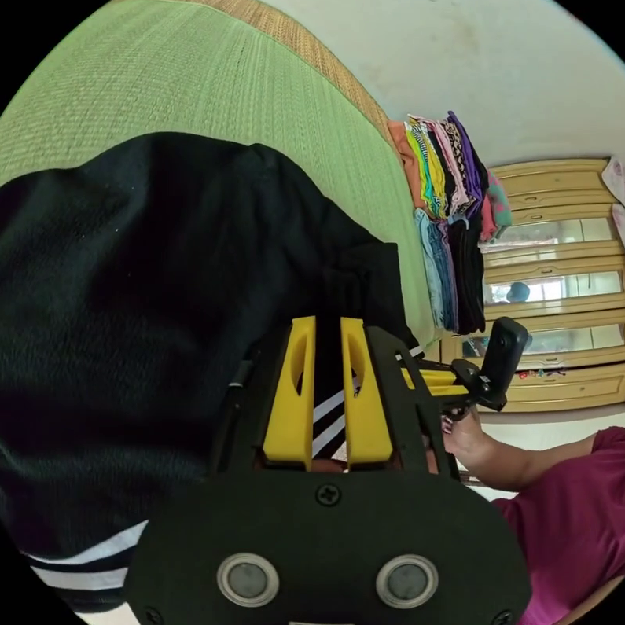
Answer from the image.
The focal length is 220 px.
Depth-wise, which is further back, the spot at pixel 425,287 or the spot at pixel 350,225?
the spot at pixel 425,287
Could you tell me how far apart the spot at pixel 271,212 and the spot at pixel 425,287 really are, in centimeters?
105.0 cm
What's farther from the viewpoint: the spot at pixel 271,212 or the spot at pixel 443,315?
the spot at pixel 443,315
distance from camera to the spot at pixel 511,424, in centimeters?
191.6 cm
